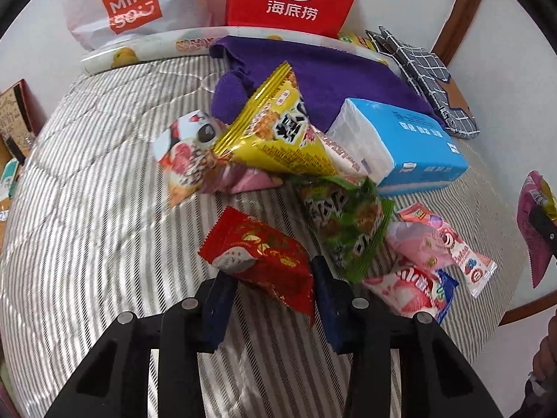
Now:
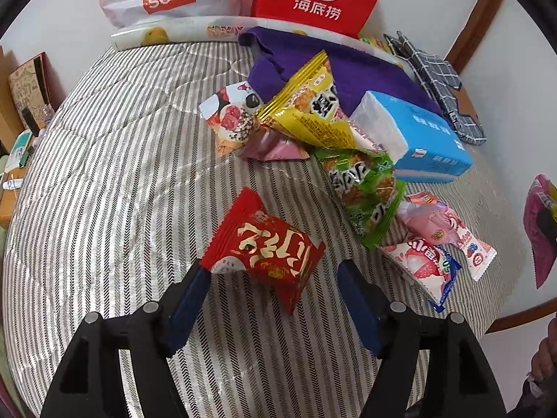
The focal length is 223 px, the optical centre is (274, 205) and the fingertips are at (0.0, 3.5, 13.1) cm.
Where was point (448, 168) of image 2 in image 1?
[442, 175]
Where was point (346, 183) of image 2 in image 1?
[322, 215]
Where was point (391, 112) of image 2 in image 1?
[374, 122]
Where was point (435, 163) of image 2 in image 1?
[427, 173]
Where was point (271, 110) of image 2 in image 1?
[228, 141]
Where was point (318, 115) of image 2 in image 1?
[283, 140]
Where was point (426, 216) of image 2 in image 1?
[416, 243]
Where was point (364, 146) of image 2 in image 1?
[342, 167]
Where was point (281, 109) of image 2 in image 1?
[239, 139]
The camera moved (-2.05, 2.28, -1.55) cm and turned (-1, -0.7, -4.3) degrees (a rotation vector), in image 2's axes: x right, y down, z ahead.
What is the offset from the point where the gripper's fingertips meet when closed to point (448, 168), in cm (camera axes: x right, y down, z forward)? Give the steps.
In image 1: (442, 175)
Lens distortion: too large to triangulate
Estimated depth ≈ 20.3 cm
Right of the camera ≈ 20.9 cm
Down from the camera ≈ -4.4 cm
Offset = (right, down, depth) − fingertips = (20.9, -4.4, 20.3) − (0.0, 3.5, 13.1) = (20.9, -7.9, 7.2) cm
Between the fingers? no
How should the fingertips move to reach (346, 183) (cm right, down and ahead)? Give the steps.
In image 1: (322, 215)
Lens distortion: small
With the camera's turn undone = (322, 215) rotated by (1, 0.7, 4.3) degrees = (324, 215)
Shift in y = 215 − 183 = 32 px
Pixels from centre = 215 − 205 = 10 px
Depth = (focal length × move down − pixels from centre × move ahead) / shift = (223 × 2.28 − 10 × (-1.55)) / 32 = (508.44 − (-15.5)) / 32 = 523.94 / 32 = 16.4 cm
Right of the camera ≈ 5.5 cm
Down from the camera ≈ -1.7 cm
Offset = (right, down, depth) − fingertips = (5.5, -1.7, 16.4) − (0.0, 3.5, 13.1) = (5.5, -5.2, 3.3) cm
Between the fingers? no
